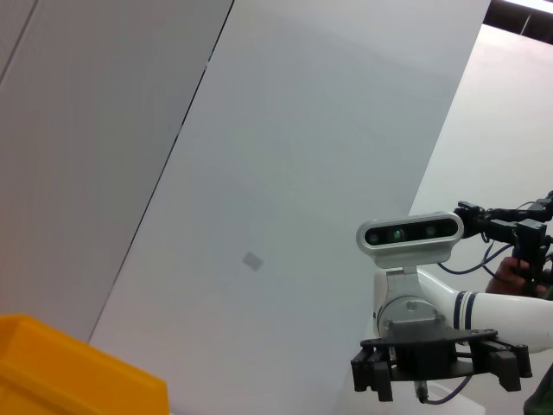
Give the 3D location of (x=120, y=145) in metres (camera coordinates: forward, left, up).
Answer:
(0.733, 0.208, 0.089)

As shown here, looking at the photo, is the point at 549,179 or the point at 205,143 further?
the point at 549,179

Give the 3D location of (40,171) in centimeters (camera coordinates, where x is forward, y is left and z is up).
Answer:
(58.0, 25.2, 4.2)

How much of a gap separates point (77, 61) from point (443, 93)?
0.603 metres

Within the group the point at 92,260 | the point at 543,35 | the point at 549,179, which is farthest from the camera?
the point at 543,35

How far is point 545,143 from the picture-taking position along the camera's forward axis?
226.7 cm

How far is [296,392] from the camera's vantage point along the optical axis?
0.861m

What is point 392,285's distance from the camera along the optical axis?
54.1 centimetres

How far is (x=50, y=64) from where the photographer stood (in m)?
0.534

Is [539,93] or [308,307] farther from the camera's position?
[539,93]

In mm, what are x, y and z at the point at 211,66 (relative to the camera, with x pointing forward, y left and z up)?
(934, 105, 255)

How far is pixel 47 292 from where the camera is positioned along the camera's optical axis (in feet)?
2.260

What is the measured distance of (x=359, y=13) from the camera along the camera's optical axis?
92.8cm

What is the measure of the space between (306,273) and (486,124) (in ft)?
5.724

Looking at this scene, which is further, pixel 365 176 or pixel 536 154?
pixel 536 154

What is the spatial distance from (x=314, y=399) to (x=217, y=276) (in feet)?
0.835

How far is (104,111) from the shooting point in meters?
0.664

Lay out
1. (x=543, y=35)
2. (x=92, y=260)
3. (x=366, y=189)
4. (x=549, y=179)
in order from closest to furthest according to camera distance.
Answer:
(x=92, y=260)
(x=366, y=189)
(x=549, y=179)
(x=543, y=35)

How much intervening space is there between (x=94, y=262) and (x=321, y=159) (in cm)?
40.4

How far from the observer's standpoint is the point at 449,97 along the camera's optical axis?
902 mm

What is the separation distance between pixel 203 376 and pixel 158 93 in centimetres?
46.1

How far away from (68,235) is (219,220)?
27.8 centimetres

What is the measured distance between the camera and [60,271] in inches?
27.59
